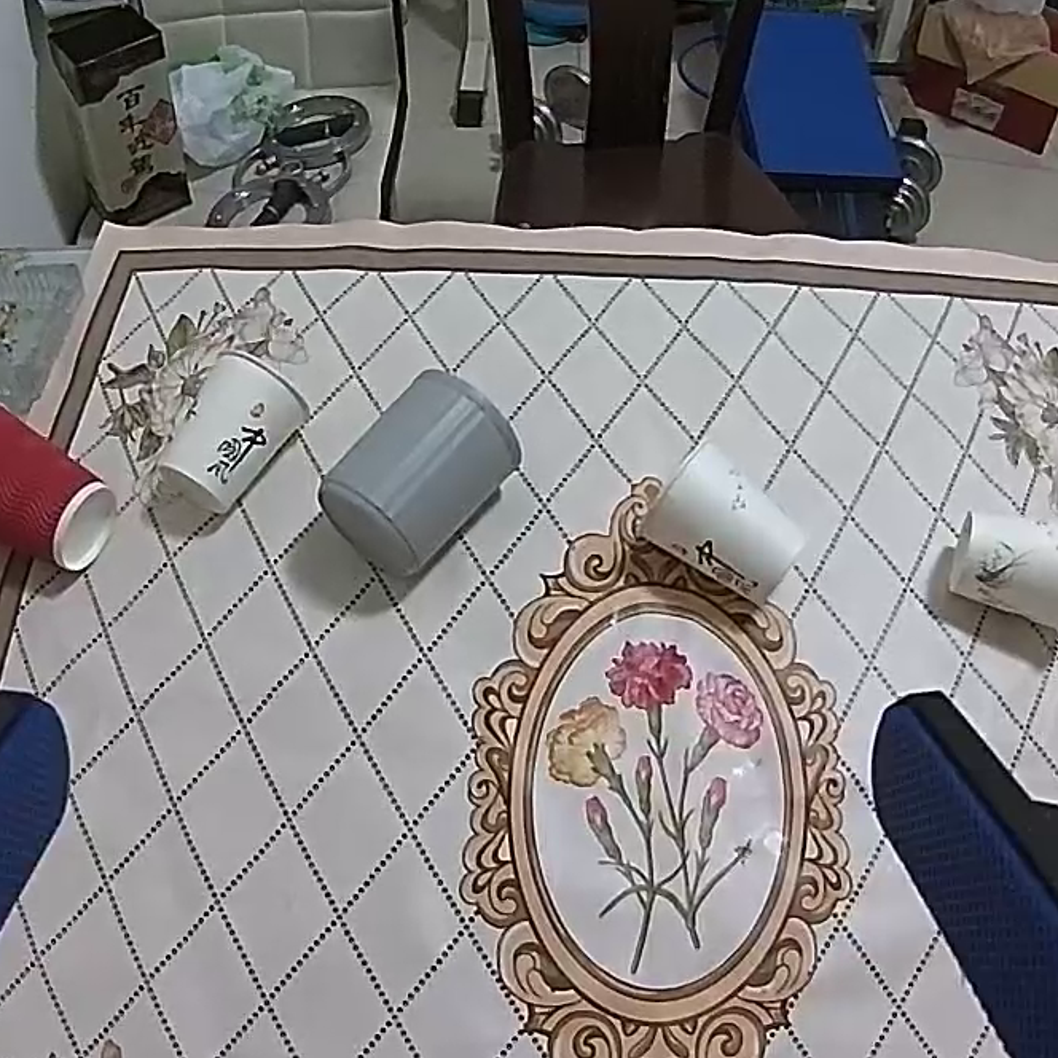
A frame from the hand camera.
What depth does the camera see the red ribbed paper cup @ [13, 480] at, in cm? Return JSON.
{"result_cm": 57.1}
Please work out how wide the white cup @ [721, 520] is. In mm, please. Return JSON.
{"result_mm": 62}
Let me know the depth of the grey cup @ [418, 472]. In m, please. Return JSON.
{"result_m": 0.564}
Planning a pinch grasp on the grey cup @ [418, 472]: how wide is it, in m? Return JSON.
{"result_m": 0.085}
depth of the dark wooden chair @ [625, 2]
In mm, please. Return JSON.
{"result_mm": 1239}
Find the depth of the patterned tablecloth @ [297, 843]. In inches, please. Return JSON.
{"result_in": 19.7}
